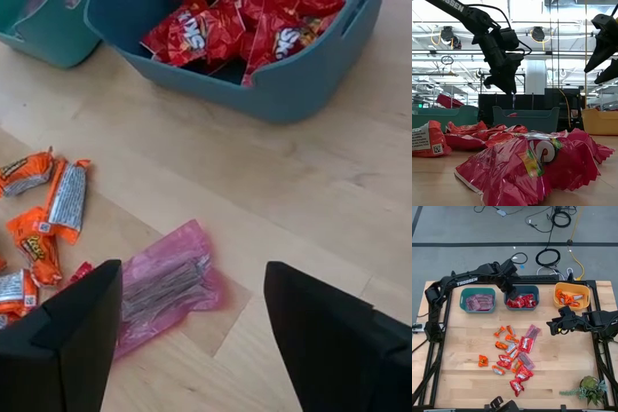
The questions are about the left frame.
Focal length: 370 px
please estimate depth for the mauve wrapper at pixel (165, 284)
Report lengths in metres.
0.258 metres
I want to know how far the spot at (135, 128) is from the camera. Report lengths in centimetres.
33.0 centimetres
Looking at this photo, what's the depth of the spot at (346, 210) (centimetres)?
24.4 centimetres
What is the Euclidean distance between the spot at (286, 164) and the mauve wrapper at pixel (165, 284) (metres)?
0.120 metres
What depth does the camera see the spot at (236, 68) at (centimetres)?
31.3 centimetres
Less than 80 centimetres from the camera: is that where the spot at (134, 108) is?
yes
